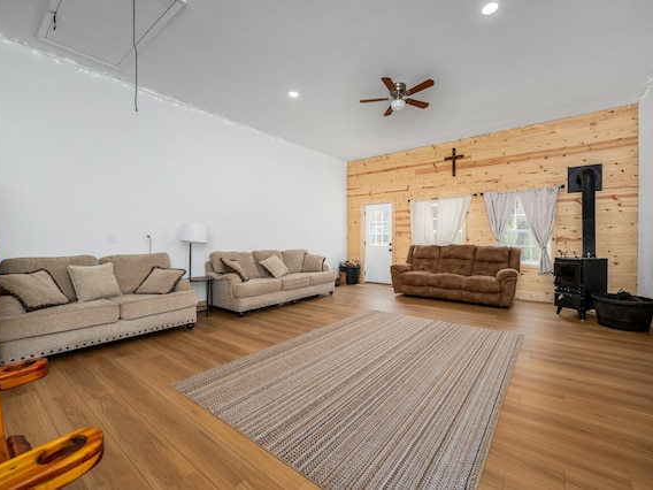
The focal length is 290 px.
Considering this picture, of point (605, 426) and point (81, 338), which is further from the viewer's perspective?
point (81, 338)

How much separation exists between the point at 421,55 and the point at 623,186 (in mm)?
3902

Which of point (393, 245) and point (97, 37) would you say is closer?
point (97, 37)

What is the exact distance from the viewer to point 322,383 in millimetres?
2295

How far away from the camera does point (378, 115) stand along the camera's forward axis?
15.6ft

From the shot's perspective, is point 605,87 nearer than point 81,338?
No

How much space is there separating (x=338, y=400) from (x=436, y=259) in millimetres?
4344

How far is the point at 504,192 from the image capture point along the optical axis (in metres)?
5.32

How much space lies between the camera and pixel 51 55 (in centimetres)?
351

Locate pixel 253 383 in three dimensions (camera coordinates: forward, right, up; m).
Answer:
(2.32, -0.56, -1.08)

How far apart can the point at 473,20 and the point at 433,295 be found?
4.00 metres

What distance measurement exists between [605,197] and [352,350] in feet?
15.7

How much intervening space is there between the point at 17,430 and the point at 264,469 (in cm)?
153

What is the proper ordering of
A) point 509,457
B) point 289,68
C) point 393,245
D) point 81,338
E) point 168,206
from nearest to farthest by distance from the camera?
point 509,457 → point 81,338 → point 289,68 → point 168,206 → point 393,245

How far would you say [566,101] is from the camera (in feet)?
13.8

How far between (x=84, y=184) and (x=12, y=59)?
4.52 ft

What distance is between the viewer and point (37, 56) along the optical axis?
346 centimetres

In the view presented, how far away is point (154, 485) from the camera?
1.40 meters

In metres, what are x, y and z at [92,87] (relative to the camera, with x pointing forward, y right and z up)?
(3.80, -2.88, 1.94)

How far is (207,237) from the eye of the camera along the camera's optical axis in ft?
15.1

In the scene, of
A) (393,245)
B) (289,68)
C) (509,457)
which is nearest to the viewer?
(509,457)

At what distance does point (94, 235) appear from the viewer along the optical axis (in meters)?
3.81

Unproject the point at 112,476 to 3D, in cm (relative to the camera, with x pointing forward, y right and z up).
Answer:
(147, -102, -111)
